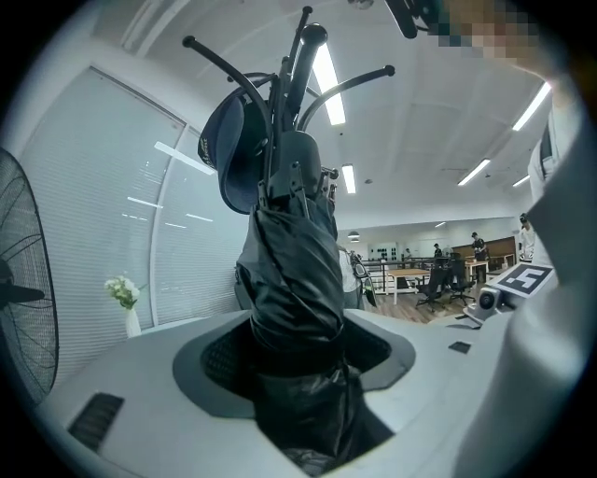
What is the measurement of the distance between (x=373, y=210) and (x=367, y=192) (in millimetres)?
780

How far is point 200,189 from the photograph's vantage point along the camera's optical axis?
115.6cm

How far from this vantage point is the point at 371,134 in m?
2.367

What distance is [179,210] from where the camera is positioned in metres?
0.953

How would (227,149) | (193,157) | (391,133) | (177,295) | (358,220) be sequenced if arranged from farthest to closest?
1. (358,220)
2. (391,133)
3. (193,157)
4. (177,295)
5. (227,149)

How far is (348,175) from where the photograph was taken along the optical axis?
113.89 inches

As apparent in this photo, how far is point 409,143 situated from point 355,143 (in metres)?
1.289

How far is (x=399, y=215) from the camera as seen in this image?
13.907ft

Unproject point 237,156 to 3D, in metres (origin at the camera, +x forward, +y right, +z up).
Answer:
(0.142, -0.072, 0.096)

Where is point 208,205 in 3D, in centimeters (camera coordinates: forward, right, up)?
(126.0, -91.6, 33.5)

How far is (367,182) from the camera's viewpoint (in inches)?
147.61

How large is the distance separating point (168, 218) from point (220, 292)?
0.857 metres

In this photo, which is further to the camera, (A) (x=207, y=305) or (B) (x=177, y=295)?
(A) (x=207, y=305)

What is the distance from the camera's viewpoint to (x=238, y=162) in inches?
5.70

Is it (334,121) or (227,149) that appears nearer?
(227,149)

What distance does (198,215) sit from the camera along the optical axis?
1144 mm

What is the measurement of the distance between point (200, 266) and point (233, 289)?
0.467 metres

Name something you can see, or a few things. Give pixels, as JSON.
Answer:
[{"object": "dark cap", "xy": [233, 154]}, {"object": "folded black umbrella", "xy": [293, 272]}]
